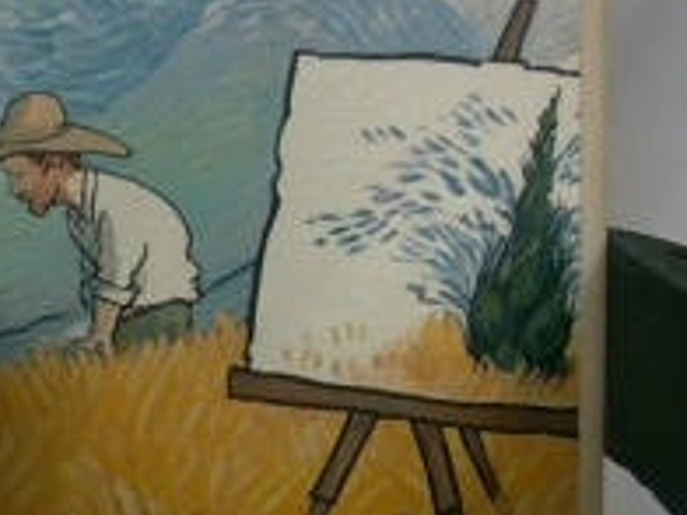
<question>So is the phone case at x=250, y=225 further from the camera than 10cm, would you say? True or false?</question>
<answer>False.</answer>
